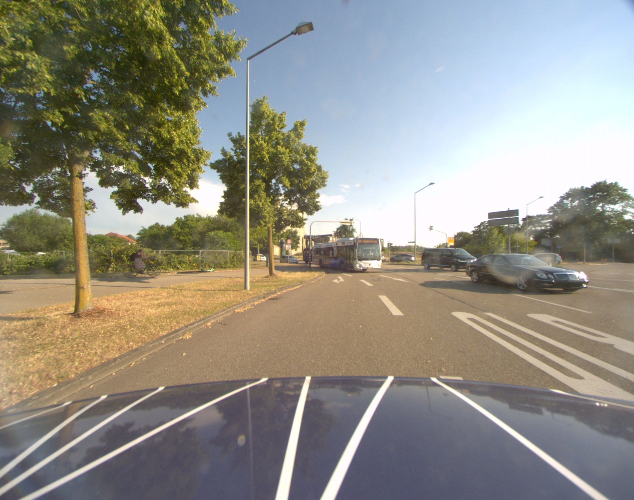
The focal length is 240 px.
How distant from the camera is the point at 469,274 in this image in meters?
12.8

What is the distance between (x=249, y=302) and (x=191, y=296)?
2.80 meters

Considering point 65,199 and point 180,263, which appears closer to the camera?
point 65,199

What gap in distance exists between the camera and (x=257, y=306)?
7.76 m

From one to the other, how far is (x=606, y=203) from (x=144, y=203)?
9851cm

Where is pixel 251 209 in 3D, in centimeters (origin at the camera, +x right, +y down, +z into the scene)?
(-309, -188, 1143)

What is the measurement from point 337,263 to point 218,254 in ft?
41.3

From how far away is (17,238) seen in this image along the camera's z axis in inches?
2285

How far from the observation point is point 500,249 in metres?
48.7

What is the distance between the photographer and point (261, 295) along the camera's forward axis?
9.22 m

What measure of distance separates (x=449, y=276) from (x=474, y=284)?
4.29 meters

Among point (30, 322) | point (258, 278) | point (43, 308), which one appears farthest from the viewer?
point (258, 278)

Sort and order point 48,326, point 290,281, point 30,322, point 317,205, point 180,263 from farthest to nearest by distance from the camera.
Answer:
1. point 180,263
2. point 317,205
3. point 290,281
4. point 30,322
5. point 48,326

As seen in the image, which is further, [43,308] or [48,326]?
[43,308]

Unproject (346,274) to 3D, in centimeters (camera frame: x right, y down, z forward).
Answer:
(237, 201, 1992)

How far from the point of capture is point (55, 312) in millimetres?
6295

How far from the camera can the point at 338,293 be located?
33.4ft

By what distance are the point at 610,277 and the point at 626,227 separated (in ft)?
212

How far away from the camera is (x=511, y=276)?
1006cm

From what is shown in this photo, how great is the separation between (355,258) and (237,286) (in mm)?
11519

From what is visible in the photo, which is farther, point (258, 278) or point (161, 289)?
point (258, 278)

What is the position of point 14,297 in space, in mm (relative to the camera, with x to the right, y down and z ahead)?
(-10406, 1626, 7986)

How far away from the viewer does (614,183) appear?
6182 centimetres
